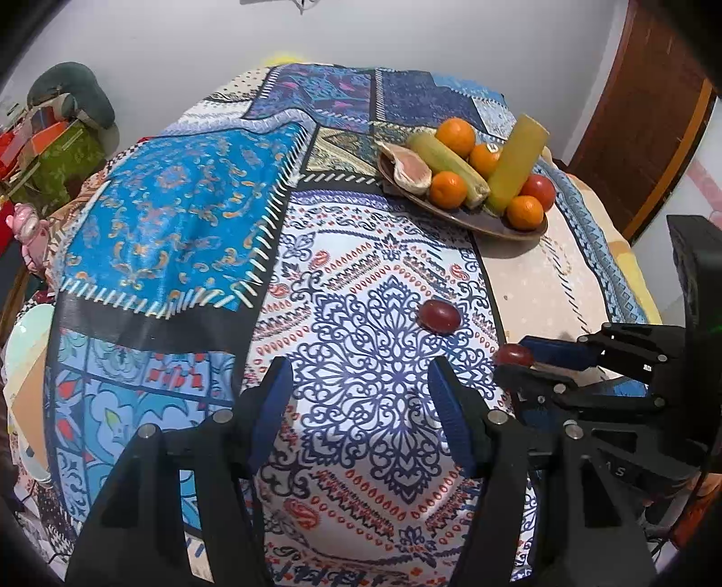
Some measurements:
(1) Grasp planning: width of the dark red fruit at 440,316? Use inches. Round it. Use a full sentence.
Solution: To fit around the dark red fruit at 440,316, the fingers should spread 1 in.
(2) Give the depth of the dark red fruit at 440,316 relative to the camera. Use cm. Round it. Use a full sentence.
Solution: The camera is separated from the dark red fruit at 440,316 by 17 cm.
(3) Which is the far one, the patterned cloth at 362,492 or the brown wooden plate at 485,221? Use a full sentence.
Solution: Of the patterned cloth at 362,492 and the brown wooden plate at 485,221, the one sitting further away is the brown wooden plate.
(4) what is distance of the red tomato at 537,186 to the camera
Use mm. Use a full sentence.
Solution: The z-distance from the camera to the red tomato at 537,186 is 230 mm.
